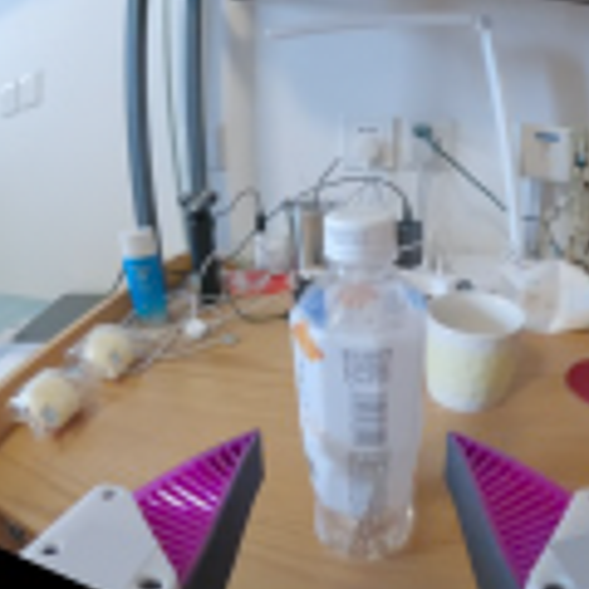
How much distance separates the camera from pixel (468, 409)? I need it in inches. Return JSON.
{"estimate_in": 16.3}
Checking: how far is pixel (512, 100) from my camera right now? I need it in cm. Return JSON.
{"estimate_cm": 58.0}
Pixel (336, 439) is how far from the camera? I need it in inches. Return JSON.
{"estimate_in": 8.4}
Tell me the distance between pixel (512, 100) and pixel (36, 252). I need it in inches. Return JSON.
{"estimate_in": 46.3}
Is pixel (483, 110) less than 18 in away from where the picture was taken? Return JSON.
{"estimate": false}
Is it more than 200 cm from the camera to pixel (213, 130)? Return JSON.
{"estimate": false}
